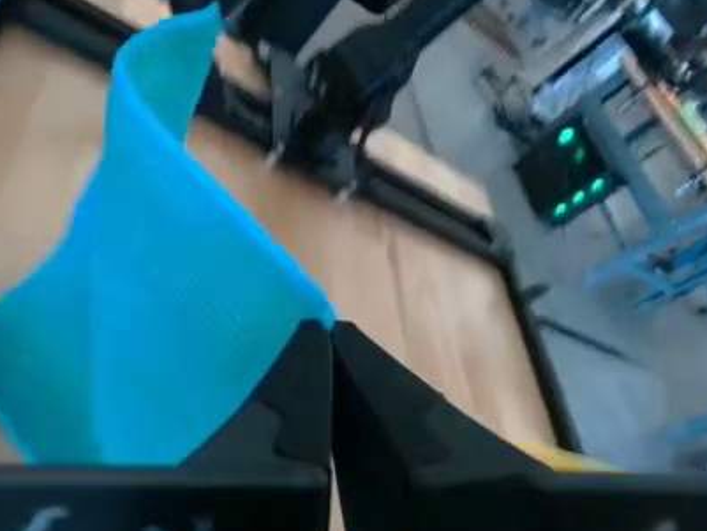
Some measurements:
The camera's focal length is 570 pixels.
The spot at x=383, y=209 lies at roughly 0.75m from the camera.
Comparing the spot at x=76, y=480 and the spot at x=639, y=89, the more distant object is the spot at x=639, y=89.
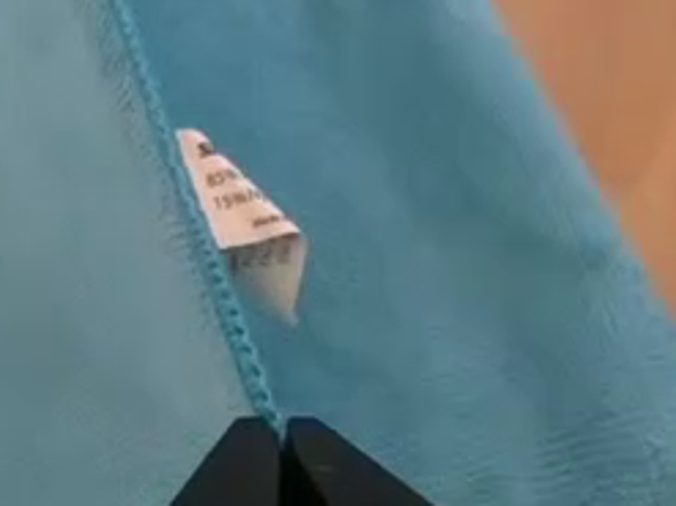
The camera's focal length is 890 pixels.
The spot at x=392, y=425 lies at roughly 0.18m from the camera.
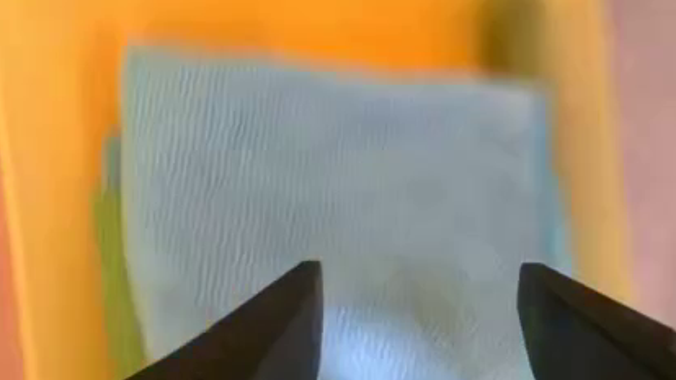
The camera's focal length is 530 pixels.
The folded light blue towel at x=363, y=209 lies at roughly 0.16m from the camera.
